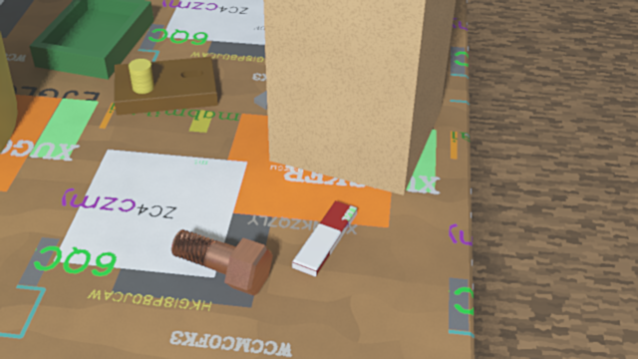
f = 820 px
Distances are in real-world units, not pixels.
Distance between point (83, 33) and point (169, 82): 0.101 meters
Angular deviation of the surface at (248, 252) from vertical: 90 degrees
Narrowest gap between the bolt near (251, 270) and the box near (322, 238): 0.012 meters
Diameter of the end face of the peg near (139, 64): 0.014 meters
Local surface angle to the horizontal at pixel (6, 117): 87 degrees
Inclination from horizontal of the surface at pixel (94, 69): 90 degrees
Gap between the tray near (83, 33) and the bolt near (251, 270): 0.177 meters
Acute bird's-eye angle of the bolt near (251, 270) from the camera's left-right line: 24 degrees
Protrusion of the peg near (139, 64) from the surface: 0.018 meters
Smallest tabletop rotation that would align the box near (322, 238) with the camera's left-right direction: 64 degrees
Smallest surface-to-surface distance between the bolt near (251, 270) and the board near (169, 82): 0.129 meters
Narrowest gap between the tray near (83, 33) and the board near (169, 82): 0.005 meters
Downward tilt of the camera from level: 42 degrees
